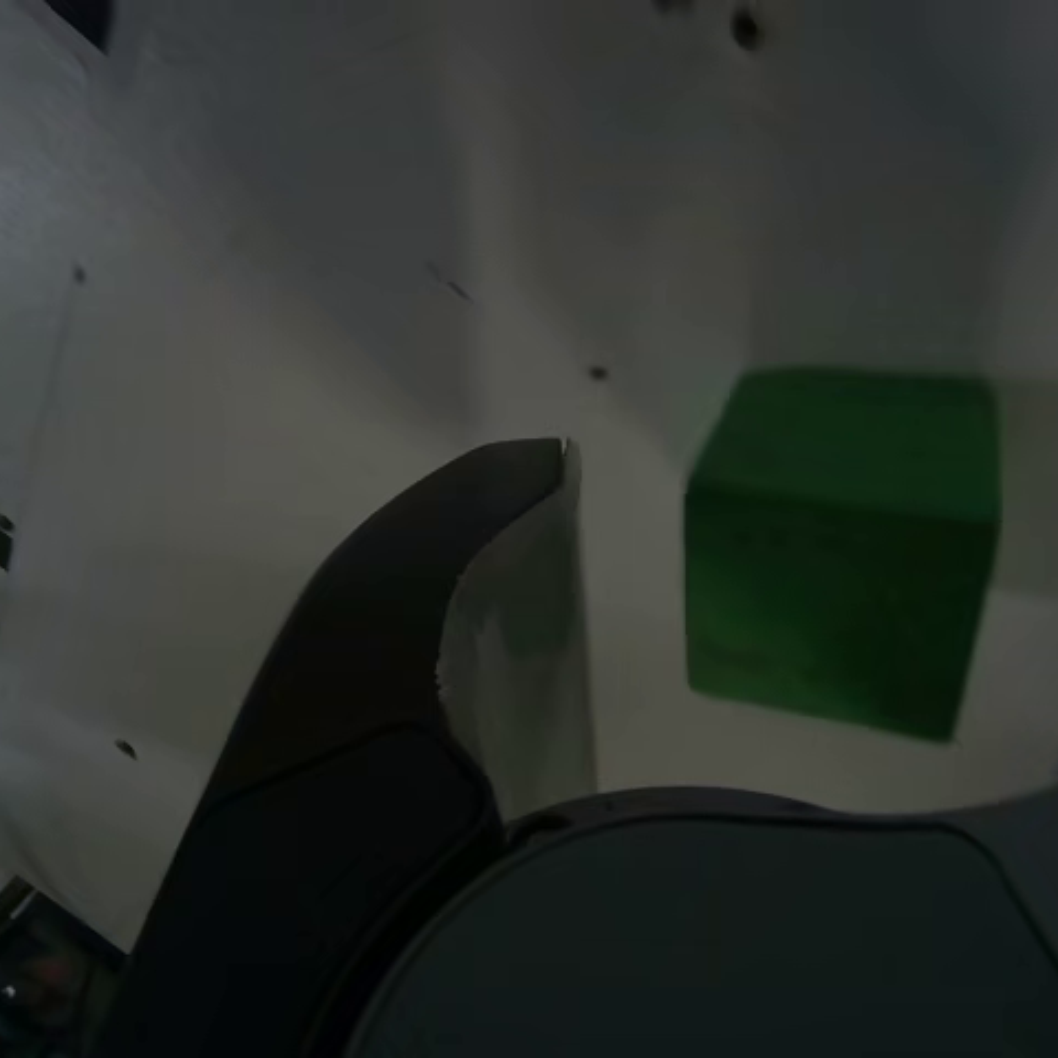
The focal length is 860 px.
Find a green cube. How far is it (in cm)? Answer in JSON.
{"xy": [845, 554], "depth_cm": 10.5}
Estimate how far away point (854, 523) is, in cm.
10.3
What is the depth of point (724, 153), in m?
0.129
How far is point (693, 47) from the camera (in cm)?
12.2
